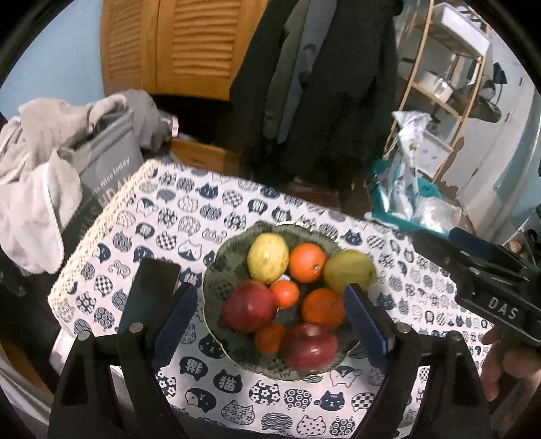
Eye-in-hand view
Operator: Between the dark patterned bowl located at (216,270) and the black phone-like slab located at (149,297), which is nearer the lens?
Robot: The black phone-like slab.
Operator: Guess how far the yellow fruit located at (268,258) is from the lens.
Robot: 29.7 centimetres.
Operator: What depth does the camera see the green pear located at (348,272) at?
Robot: 26.2 centimetres.
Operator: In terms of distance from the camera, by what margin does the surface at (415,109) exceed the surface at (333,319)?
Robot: 46.0 centimetres.
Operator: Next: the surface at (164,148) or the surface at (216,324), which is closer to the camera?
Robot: The surface at (216,324).
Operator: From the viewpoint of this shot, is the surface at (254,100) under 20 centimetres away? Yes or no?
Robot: No.
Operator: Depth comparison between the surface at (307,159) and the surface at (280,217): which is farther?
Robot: The surface at (307,159).
